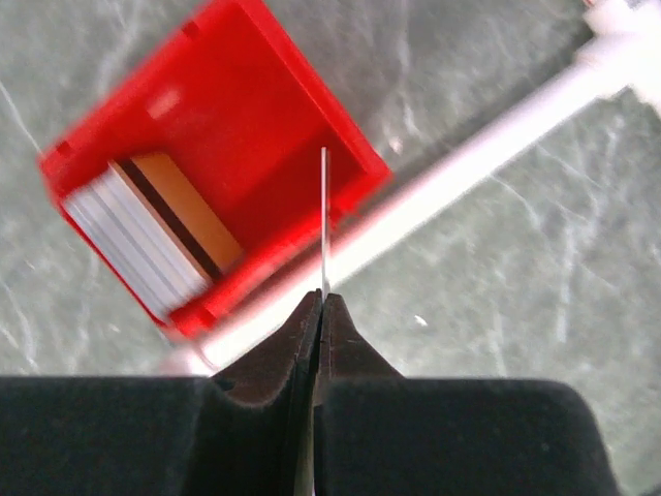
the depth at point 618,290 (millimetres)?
300mm
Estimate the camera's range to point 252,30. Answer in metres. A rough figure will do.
0.24m
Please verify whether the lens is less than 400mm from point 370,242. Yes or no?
yes
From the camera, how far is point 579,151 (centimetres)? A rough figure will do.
29cm
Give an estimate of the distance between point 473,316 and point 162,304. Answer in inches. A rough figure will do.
8in
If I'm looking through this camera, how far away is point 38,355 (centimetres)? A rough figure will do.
34cm
